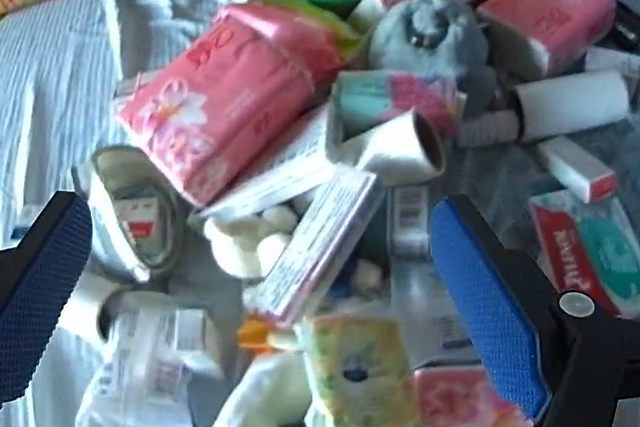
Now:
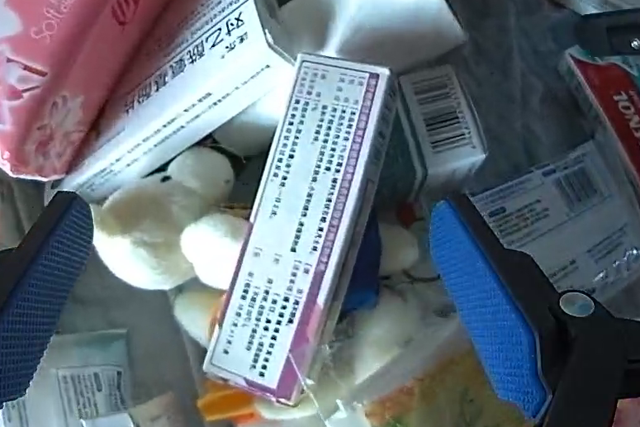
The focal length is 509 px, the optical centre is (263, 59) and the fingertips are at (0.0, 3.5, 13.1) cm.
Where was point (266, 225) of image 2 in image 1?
[299, 238]
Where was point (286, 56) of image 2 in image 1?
[334, 164]
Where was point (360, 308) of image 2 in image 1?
[337, 297]
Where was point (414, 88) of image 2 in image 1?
[400, 195]
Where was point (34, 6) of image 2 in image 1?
[215, 112]
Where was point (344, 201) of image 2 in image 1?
[336, 234]
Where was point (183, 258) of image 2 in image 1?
[256, 258]
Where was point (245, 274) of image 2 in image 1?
[281, 260]
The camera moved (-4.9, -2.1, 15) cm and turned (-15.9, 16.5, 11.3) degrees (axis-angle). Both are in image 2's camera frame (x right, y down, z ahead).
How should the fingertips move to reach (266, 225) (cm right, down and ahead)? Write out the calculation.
Match in image 1: (299, 238)
Lens distortion: small
Without the rotation = (299, 238) rotated by (15.9, -16.5, -11.3) degrees = (172, 96)
Parallax in y = 96 − 225 = -129 px
Pixels from centre = 96 − 59 = 37 px
Depth = (focal length × move down − pixels from centre × move ahead) ÷ parallax = (509 × (-2.1) − 37 × 15) ÷ (-129) = (-1068.9 − 555) ÷ (-129) = -1623.9 ÷ (-129) = 12.6 cm
Right of the camera ≈ 0.1 cm
Down from the camera ≈ 4.3 cm
From the fingertips = (right, down, depth) − fingertips = (0.1, 4.3, 12.6) − (0.0, 3.5, 13.1) = (0.1, 0.8, -0.5) cm
Between the fingers? yes
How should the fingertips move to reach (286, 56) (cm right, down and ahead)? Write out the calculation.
Match in image 1: (334, 164)
Lens distortion: small
Without the rotation = (334, 164) rotated by (15.9, -16.5, -11.3) degrees = (191, 20)
Parallax in x = 191 − 286 = -95 px
Pixels from centre = 191 − 263 = -72 px
Depth = (focal length × move right − pixels from centre × move ahead) ÷ parallax = (509 × (-4.9) − (-72) × 15) ÷ (-95) = (-2494.1 − (-1080)) ÷ (-95) = -1414.1 ÷ (-95) = 14.9 cm
Right of the camera = (x − centre x) × depth ÷ focal length = (286 − 263) × 14.9 ÷ 509 = 0.7 cm
Down from the camera = (y − centre y) × depth ÷ focal length = (56 − 59) × 14.9 ÷ 509 = -0.1 cm
From the fingertips = (right, down, depth) − fingertips = (0.7, -0.1, 14.9) − (0.0, 3.5, 13.1) = (0.7, -3.6, 1.8) cm
Between the fingers? no
